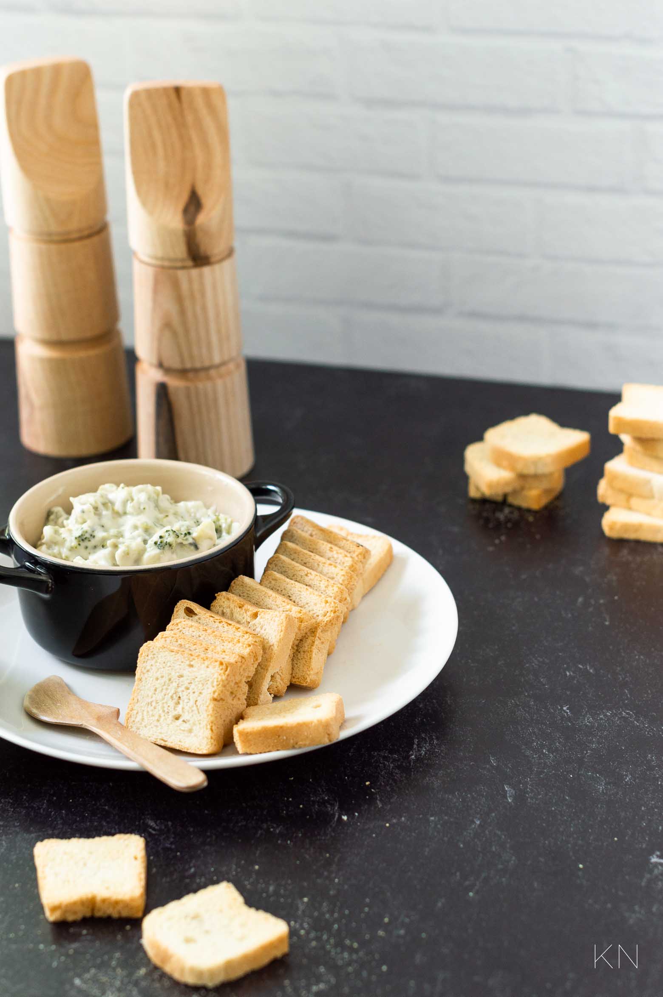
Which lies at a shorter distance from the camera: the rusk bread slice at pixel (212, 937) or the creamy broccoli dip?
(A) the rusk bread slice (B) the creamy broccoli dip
A
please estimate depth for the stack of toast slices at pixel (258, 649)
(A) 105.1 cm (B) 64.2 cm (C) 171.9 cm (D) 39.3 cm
B
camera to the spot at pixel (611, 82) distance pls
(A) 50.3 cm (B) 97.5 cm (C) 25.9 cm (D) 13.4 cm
B
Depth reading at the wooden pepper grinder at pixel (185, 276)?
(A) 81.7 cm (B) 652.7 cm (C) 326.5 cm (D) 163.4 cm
A
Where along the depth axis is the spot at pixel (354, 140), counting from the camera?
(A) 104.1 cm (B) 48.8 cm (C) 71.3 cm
A
